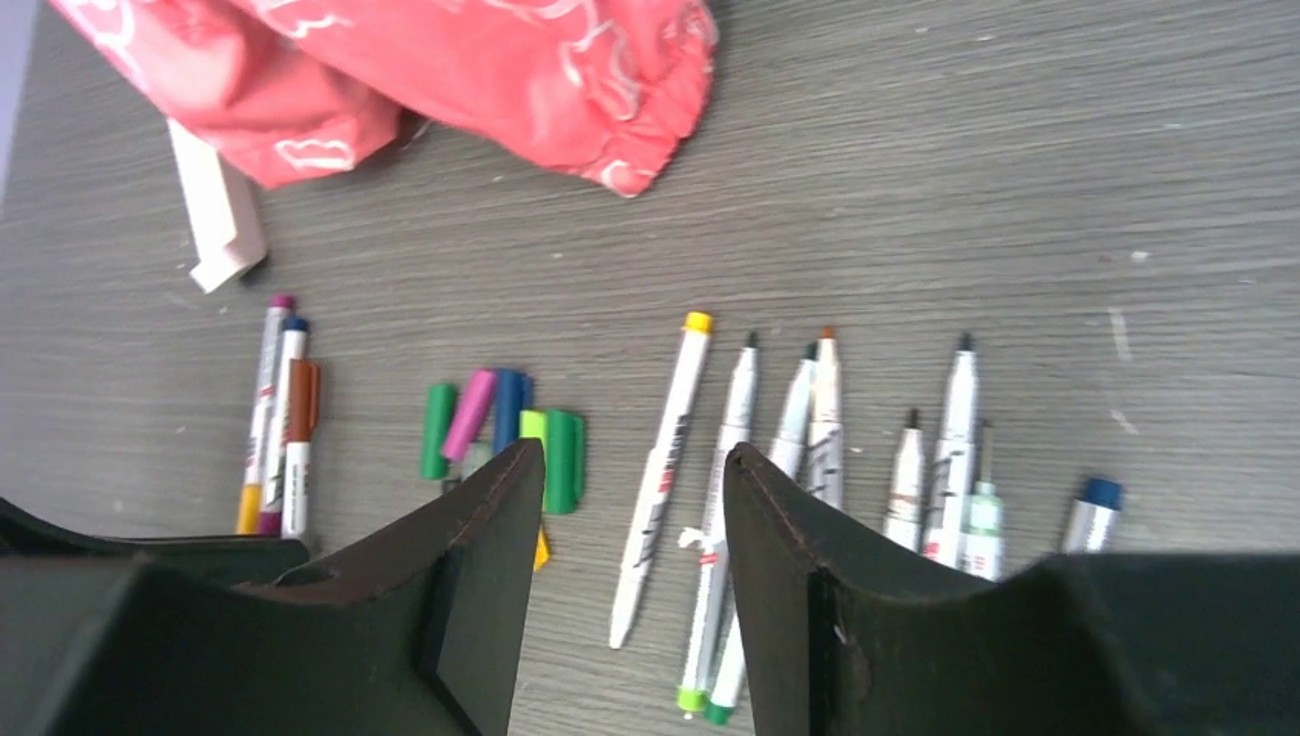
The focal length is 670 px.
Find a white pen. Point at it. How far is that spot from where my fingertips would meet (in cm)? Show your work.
Where the fingertips would meet: pixel (628, 457), depth: about 14.9 cm
White pen: pixel (666, 456), depth: about 24.5 cm
Forward = object depth - fingertip depth = 24.5 - 14.9 = 9.6 cm
Right of the fingertips: about 1.2 cm
Down from the fingertips: about 1.1 cm
Total distance = sqrt(forward^2 + right^2 + down^2) = sqrt(9.6^2 + 1.2^2 + 1.1^2) = 9.7 cm
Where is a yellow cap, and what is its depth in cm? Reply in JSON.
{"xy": [696, 321], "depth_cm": 24.6}
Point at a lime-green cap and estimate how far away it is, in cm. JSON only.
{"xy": [692, 698], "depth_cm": 22.8}
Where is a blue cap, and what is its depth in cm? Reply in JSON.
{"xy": [1103, 491], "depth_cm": 18.8}
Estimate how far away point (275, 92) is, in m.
0.266
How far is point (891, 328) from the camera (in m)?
0.225
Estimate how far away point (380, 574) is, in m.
0.074
